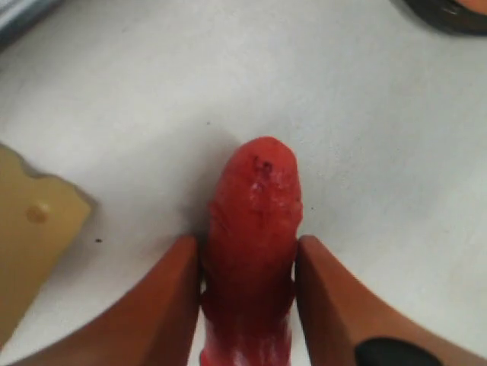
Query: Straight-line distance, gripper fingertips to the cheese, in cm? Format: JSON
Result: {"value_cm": 6.3}
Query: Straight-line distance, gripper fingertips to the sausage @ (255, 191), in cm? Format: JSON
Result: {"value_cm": 3.5}
